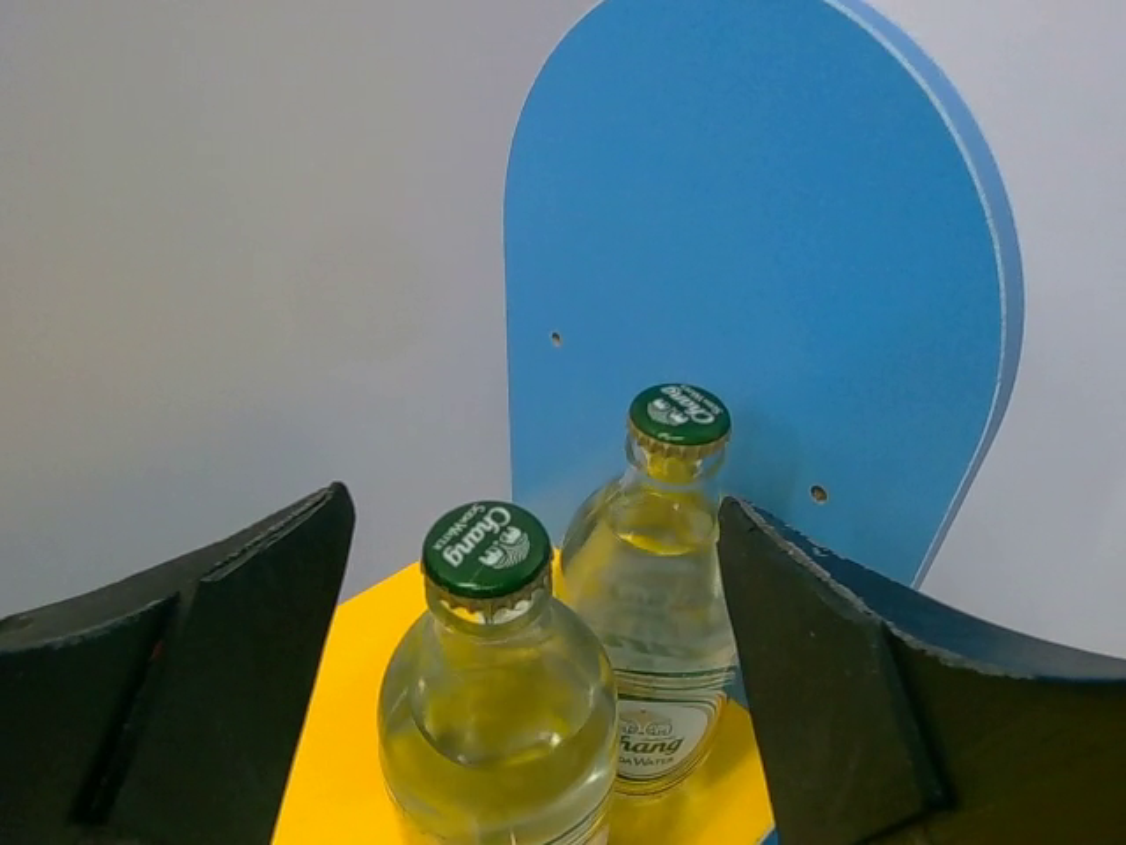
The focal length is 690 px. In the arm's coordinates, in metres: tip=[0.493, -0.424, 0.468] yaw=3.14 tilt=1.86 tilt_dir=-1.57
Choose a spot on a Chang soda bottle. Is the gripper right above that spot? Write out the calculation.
Chang soda bottle: pixel (498, 729)
Where the gripper would land: (533, 516)
Error right in the image ~ -0.007 m
Error up in the image ~ -0.023 m
Image right, in the arm's axes = (cos(yaw), sin(yaw)) = (cos(3.14), sin(3.14)) = (-1.000, 0.002)
Image up, in the arm's axes = (-sin(yaw), cos(yaw)) = (-0.002, -1.000)
Move = error right * image right + error up * image up = -0.007 * (-1.000, 0.002) + (-0.023) * (-0.002, -1.000) = (0.007, 0.023) m
Goal = tip + move = (0.493, -0.424) + (0.007, 0.023) = (0.500, -0.401) m
Length of the move = sqrt(0.007**2 + 0.023**2) = 0.024 m
Lined up (within 0.02 m)? 0.024 >= 0.02, so no
